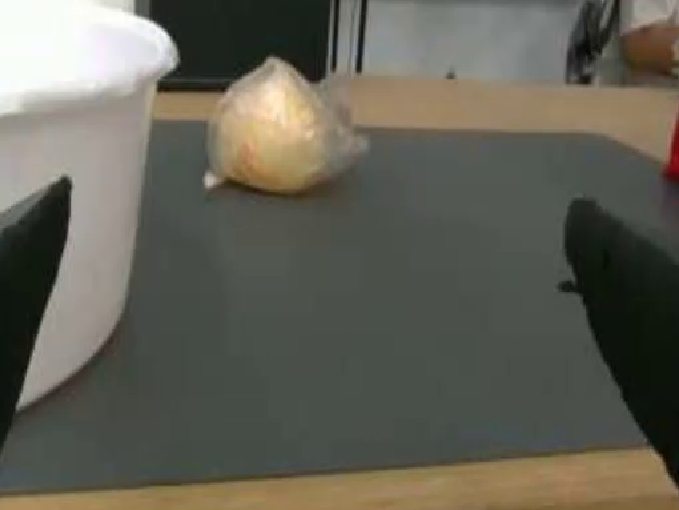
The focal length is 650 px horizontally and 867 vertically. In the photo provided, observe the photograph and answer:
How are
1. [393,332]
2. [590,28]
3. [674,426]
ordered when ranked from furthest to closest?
[590,28]
[393,332]
[674,426]

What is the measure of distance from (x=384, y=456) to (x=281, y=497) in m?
0.043

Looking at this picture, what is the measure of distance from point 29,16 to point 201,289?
0.150 metres

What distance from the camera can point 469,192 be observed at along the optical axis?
0.502 meters

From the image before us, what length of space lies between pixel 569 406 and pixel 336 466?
4.36 inches

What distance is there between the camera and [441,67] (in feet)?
11.153

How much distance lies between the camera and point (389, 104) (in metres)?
0.724

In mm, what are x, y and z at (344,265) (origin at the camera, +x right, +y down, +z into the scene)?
(1, 4, 369)

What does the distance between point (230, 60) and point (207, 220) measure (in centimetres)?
31.4

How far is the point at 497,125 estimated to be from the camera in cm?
69.7

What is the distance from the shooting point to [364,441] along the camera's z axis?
25.1 cm

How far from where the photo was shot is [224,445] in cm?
23.7

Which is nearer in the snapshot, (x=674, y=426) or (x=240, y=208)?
(x=674, y=426)

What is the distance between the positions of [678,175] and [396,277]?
1.122 feet

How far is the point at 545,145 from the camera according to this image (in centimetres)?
64.4

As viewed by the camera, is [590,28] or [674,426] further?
[590,28]

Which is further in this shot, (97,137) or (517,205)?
(517,205)

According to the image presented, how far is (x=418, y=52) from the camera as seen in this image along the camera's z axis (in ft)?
10.973

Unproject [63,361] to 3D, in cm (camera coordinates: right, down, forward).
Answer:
(-10.8, 3.1, 24.1)

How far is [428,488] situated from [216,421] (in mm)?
80

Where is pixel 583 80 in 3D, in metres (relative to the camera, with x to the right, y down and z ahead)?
(0.862, -0.470, 2.395)

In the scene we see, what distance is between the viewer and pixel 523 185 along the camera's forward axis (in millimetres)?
530

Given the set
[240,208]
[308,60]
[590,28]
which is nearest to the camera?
[240,208]
